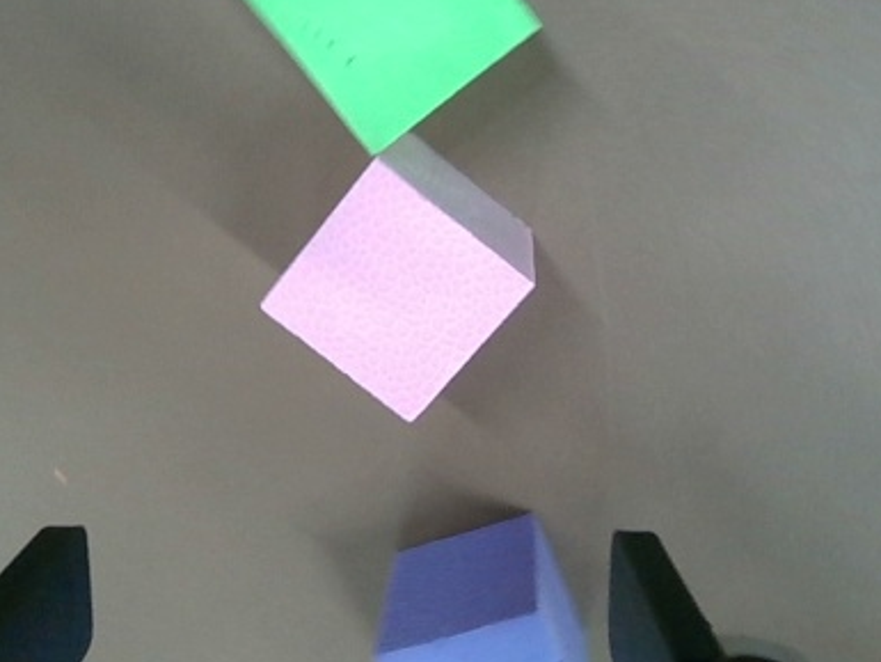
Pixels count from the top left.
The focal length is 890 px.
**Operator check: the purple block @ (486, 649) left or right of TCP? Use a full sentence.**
To center on the purple block @ (486, 649), the arm must translate right.

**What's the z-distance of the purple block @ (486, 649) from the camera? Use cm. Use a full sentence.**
The depth of the purple block @ (486, 649) is 29.5 cm.

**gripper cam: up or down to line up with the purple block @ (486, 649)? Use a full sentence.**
To face the purple block @ (486, 649) head-on, the arm should shift in its camera frame down.

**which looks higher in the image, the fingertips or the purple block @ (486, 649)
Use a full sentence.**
The fingertips are higher in the image.

